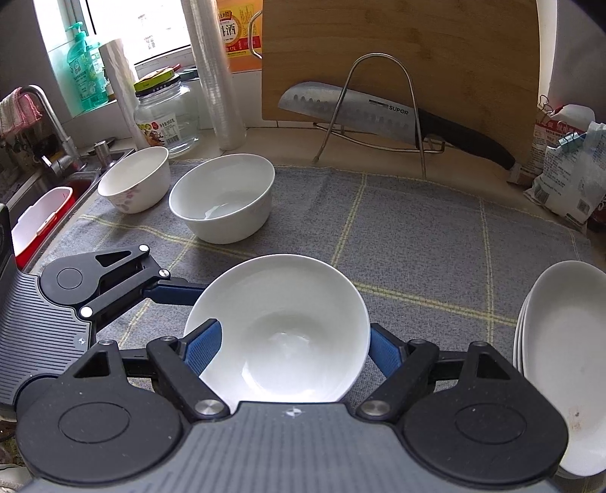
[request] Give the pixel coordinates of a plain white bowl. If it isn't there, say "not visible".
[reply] <222, 197>
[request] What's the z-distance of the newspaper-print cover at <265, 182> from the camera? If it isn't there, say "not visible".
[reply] not visible
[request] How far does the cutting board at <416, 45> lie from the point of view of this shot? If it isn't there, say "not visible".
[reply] Approximately 8.9 inches.
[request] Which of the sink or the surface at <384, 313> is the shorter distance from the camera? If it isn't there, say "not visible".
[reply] The surface at <384, 313>.
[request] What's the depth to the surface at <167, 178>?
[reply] Approximately 13.2 inches.
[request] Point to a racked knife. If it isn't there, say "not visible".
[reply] <360, 110>
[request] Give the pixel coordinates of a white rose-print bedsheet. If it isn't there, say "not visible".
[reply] not visible
